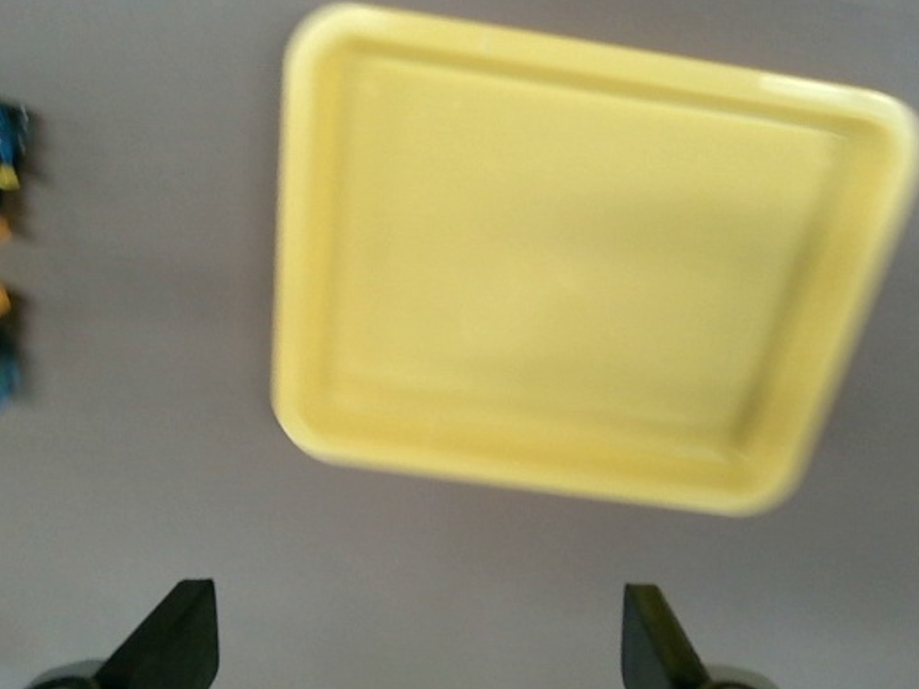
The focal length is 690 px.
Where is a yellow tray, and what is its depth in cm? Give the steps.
Position in the image: (582, 266)
Opposite edges: (550, 490), (614, 46)
Size in pixels = √((614 − 550)² + (490 − 46)²) = 449 px
True size ≈ 26.6 cm
Distance from the camera = focal length × true size / size in pixels = 690 × 26.6 / 449 = 40.9 cm
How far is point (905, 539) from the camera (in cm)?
49.2
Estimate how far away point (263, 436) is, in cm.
47.2
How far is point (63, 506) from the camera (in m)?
0.500
